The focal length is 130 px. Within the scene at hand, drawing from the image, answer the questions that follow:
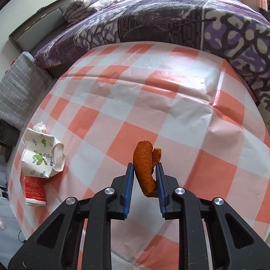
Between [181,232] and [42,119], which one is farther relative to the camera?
[42,119]

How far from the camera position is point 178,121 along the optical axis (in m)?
0.16

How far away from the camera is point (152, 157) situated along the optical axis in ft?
0.38

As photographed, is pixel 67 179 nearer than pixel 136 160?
No

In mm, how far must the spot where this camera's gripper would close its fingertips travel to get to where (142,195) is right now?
38

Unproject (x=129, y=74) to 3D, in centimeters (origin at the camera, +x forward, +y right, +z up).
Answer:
(22.1, -1.2, 11.1)

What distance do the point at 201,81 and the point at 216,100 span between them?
0.04m

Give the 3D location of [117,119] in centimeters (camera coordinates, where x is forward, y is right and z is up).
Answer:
(19.9, -2.8, 2.5)

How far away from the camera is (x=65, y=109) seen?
26.3cm

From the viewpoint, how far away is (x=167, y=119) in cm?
16.7

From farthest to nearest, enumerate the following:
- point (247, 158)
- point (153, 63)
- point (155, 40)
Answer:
1. point (155, 40)
2. point (153, 63)
3. point (247, 158)

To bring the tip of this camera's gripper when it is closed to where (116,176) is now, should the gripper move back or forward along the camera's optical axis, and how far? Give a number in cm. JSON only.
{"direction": "forward", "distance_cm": 3.5}

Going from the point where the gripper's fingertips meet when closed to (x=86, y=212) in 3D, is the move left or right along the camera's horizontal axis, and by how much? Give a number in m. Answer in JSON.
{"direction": "left", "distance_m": 0.043}

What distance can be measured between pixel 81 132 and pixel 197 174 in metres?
0.20

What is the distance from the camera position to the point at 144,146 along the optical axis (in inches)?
4.62

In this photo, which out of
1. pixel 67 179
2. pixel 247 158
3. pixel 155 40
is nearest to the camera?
pixel 247 158

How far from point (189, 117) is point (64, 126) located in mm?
236

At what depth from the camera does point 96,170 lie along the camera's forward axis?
0.579 feet

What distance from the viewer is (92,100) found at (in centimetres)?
23.7

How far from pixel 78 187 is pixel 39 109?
1.035ft

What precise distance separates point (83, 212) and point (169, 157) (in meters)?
0.11

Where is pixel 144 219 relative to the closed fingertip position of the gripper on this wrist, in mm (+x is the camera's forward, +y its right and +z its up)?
(1, -3, -64)

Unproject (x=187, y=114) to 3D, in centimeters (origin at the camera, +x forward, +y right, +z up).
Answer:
(15.6, 6.8, 2.7)

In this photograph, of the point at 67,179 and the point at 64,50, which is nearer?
the point at 67,179

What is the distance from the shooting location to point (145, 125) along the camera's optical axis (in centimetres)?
17.7

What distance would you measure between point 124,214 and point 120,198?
0.039 feet

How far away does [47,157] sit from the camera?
0.18m
